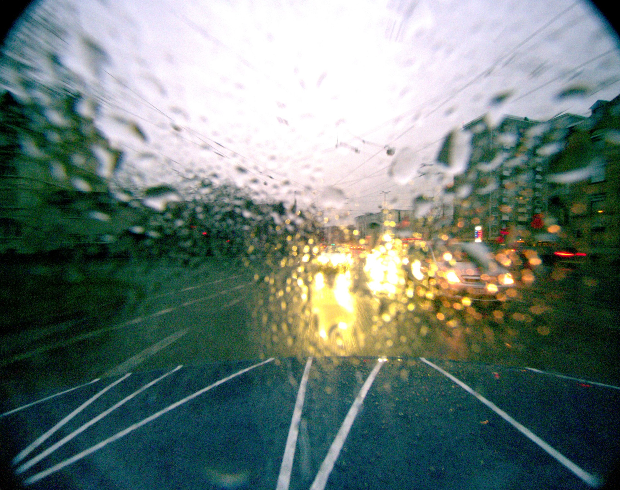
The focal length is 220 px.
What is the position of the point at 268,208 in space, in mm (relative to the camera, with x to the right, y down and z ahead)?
(-6256, -5663, 32201)

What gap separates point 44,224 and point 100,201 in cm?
652

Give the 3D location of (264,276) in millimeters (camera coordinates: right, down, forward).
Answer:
(-2261, 1433, 10606)

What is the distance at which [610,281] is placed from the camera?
33.3ft

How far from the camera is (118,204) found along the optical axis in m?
27.0

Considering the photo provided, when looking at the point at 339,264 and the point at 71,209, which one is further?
the point at 71,209

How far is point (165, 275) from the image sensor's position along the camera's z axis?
11148 millimetres

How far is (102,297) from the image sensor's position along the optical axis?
6455mm

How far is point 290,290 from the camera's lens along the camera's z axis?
768cm

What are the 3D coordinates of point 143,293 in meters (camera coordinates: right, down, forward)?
(-5.88, 1.63, 7.65)

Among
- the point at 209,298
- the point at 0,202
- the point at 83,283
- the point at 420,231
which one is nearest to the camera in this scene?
the point at 209,298

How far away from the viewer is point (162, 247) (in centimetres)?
2828

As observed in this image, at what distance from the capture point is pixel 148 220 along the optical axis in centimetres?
3274

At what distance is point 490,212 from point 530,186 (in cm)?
1895

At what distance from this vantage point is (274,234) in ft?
117

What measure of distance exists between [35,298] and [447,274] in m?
11.2

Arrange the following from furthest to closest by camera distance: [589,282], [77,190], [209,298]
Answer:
[77,190] > [589,282] > [209,298]

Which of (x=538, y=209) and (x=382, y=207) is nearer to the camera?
(x=382, y=207)

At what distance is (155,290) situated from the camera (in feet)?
26.5

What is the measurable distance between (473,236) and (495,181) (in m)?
17.6

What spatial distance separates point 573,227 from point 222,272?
38.4m

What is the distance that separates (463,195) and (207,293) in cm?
9048
